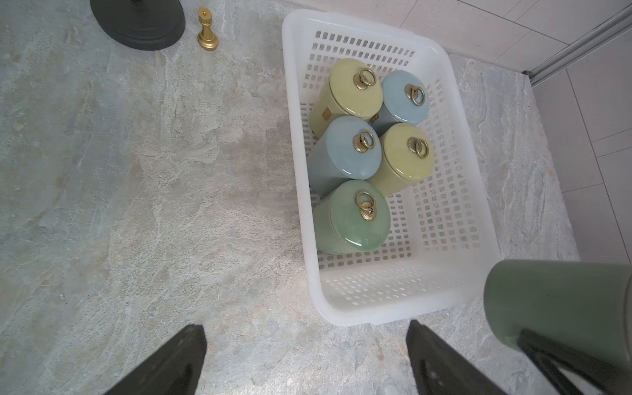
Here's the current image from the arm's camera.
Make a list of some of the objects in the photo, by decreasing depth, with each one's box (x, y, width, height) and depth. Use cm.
gold chess piece: [198, 7, 21, 44], 32.5 cm
white plastic basket: [282, 10, 218, 316], 32.0 cm
blue ceramic jar: [370, 70, 60, 67], 30.0 cm
black round base: [90, 0, 95, 50], 29.9 cm
yellow ceramic jar: [366, 123, 68, 74], 28.4 cm
yellow ceramic jar: [309, 58, 74, 80], 28.1 cm
blue ceramic jar: [307, 116, 75, 79], 26.2 cm

